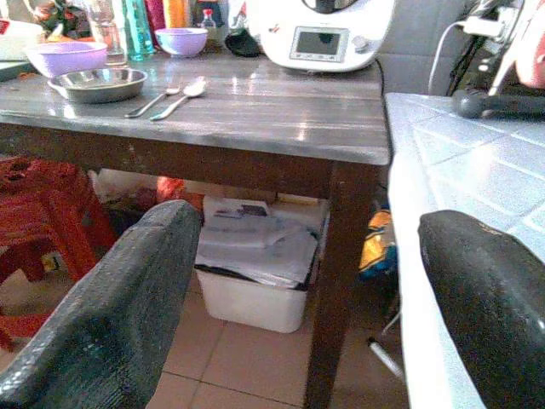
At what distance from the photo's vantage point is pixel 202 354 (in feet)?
3.20

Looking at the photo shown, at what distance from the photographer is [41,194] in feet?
2.73

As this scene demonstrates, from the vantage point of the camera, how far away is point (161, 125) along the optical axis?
481mm

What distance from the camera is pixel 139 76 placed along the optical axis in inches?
24.83

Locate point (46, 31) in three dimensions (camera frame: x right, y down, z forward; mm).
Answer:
(-647, -482, 991)

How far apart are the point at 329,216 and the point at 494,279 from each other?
0.44 metres

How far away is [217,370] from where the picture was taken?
93.7 cm

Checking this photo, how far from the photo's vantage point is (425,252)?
3.87 inches

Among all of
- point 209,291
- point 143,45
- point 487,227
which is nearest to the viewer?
point 487,227

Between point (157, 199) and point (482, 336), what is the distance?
1.23 meters

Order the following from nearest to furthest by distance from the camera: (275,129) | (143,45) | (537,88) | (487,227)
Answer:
(487,227), (275,129), (537,88), (143,45)

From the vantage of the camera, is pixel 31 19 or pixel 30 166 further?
pixel 31 19

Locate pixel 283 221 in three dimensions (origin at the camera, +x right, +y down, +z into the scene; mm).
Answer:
(37, 64, 1049)

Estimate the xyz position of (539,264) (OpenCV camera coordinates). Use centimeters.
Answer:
(5.3, 1.3, 6.8)

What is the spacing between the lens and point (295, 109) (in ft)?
1.80

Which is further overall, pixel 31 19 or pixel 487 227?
pixel 31 19

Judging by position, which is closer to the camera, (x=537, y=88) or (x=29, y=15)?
(x=537, y=88)

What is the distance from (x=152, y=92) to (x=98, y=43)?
229mm

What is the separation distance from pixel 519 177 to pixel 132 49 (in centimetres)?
85.3

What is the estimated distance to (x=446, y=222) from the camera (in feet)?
0.30

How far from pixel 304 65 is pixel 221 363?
2.631ft

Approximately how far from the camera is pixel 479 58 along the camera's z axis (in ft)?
2.62

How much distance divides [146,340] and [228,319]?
1.08 metres
